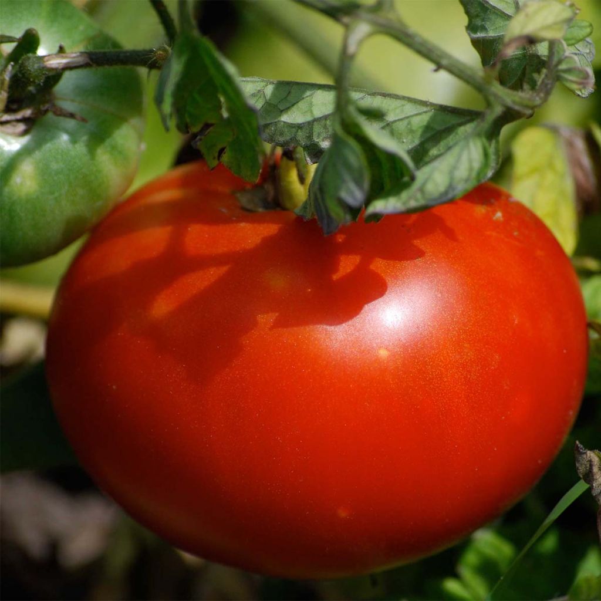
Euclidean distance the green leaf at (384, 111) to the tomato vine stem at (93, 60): 4.6 centimeters.
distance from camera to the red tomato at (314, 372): 19.0 centimeters.
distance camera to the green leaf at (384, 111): 18.5 centimeters.
